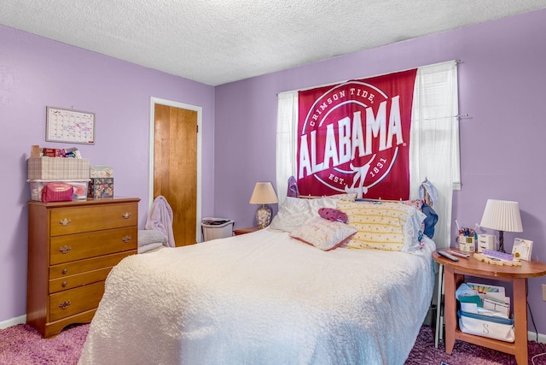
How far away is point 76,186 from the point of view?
8.91 ft

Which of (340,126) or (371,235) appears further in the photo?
(340,126)

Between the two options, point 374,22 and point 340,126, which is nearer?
point 374,22

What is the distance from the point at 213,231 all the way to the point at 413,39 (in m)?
2.99

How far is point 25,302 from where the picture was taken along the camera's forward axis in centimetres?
273

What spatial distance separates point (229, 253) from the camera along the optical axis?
2166mm

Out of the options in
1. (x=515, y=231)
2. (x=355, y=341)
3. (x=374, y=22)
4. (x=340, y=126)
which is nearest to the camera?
(x=355, y=341)

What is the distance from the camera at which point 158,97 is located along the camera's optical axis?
3.71 m

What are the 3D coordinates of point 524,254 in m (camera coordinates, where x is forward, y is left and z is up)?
(2.19, -1.77, -0.50)

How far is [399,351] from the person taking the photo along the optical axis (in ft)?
5.30

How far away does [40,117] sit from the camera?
2.79 meters

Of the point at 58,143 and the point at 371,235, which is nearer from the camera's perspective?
the point at 371,235

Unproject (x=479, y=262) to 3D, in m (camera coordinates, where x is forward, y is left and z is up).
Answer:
(2.13, -1.41, -0.55)

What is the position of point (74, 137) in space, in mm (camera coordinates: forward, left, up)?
(2988, 1905, 434)

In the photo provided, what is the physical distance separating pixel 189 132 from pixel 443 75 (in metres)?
2.93

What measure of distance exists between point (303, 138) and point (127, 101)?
6.49 feet

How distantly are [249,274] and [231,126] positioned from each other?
284 centimetres

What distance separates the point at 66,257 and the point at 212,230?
1.68 m

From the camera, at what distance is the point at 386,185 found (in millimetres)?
2961

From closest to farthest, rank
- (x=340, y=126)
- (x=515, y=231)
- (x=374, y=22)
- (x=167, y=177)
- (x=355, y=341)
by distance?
(x=355, y=341) < (x=515, y=231) < (x=374, y=22) < (x=340, y=126) < (x=167, y=177)

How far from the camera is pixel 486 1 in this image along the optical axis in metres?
2.22

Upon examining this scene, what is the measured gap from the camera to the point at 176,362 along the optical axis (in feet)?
4.91

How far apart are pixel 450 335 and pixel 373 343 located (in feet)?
4.10
